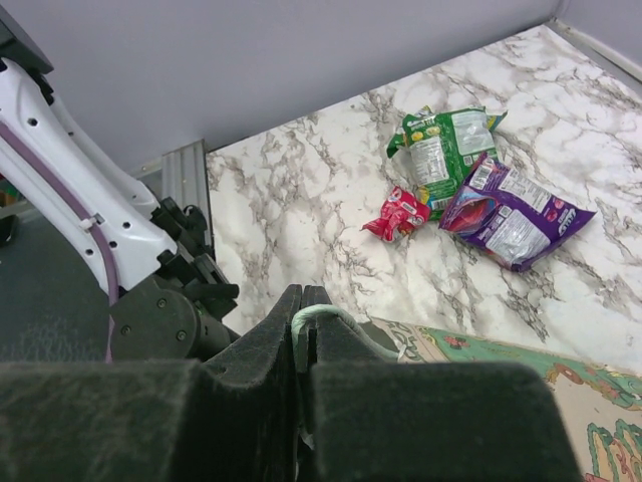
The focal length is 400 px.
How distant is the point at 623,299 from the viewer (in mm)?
438

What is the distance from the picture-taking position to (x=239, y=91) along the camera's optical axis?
74.7 cm

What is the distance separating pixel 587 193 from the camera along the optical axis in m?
0.52

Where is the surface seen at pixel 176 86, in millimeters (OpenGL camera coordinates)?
(-267, 283, -712)

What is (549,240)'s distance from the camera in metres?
0.47

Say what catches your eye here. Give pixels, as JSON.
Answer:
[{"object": "cord handle", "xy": [318, 309]}]

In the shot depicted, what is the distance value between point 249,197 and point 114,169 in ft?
0.91

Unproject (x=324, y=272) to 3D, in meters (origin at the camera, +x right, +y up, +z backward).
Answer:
(0.002, -0.042, -0.562)

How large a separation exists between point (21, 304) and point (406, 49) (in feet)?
2.77

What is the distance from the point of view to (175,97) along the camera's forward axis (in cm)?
72.9

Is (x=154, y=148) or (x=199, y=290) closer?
(x=199, y=290)

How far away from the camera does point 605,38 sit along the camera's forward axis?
2.210 ft

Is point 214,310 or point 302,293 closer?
point 302,293

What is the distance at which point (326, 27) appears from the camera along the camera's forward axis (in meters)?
0.69

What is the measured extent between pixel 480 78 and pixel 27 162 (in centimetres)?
69.5

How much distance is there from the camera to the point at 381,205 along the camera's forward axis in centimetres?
60.2

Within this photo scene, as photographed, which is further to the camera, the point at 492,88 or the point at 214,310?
the point at 492,88

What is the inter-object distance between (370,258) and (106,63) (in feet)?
1.78
